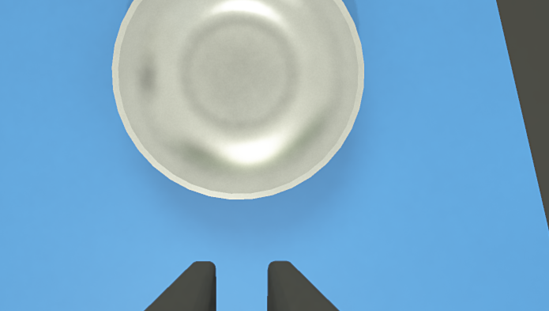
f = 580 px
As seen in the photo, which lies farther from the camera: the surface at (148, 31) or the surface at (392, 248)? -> surface at (392, 248)
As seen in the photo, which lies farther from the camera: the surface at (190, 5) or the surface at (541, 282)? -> surface at (541, 282)
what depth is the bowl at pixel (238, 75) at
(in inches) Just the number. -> 12.1
